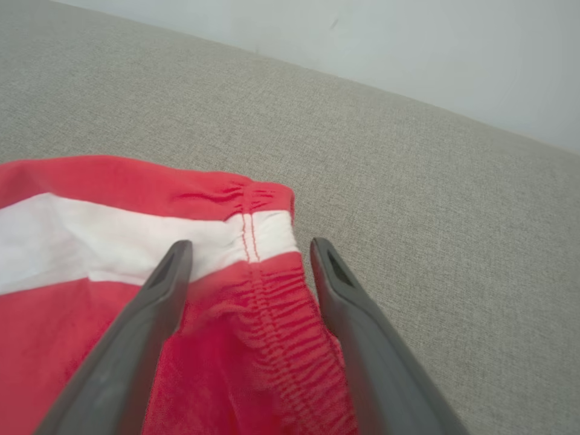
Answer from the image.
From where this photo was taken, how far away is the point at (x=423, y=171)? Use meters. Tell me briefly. The point at (x=423, y=171) appears at a camera distance of 0.26 meters.
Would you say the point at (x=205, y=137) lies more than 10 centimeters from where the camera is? yes
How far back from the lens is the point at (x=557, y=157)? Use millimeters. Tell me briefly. The point at (x=557, y=157) appears at a camera distance of 317 millimeters.
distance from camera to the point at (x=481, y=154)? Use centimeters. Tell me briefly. The range from the camera to the point at (x=481, y=154) is 29 centimeters.
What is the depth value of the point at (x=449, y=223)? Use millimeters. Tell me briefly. Looking through the camera, the point at (x=449, y=223) is about 227 millimeters away.
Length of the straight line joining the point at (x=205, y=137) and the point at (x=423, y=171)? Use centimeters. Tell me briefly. As the crow flies, the point at (x=205, y=137) to the point at (x=423, y=171) is 18 centimeters.
